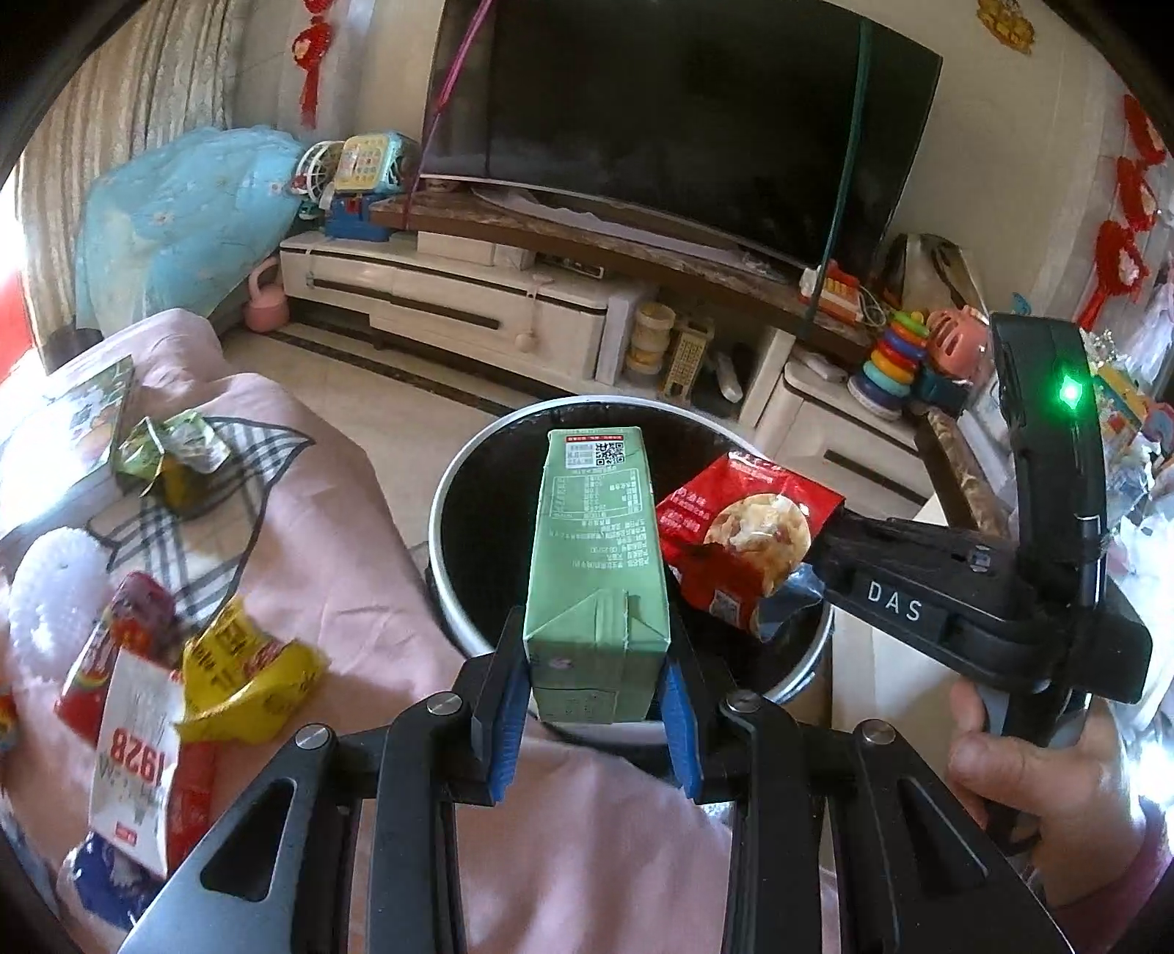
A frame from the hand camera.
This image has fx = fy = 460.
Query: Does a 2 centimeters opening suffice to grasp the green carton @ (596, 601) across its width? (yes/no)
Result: no
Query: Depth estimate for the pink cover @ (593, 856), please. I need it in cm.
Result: about 12.5 centimeters
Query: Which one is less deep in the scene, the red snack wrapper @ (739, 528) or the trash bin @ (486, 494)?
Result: the red snack wrapper
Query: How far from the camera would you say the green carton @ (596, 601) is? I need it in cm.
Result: about 10.1 centimeters
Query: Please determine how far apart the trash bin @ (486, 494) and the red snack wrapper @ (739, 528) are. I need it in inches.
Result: about 5.3 inches
